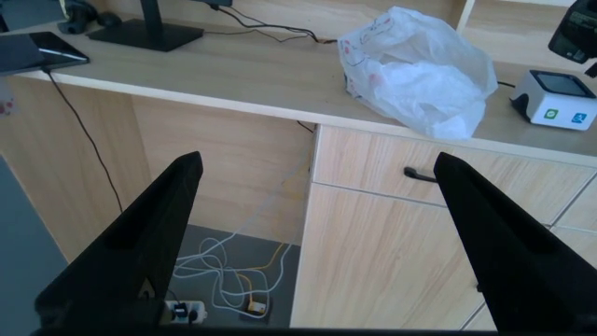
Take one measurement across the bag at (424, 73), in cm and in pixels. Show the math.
Physical size ~ 26.0 cm
Opposite edges: (345, 34), (485, 103)
Size in pixels = sqrt((485 - 345)**2 + (103 - 34)**2) = 156 px
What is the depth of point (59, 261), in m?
1.04
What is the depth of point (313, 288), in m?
0.80
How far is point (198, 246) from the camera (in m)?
1.38
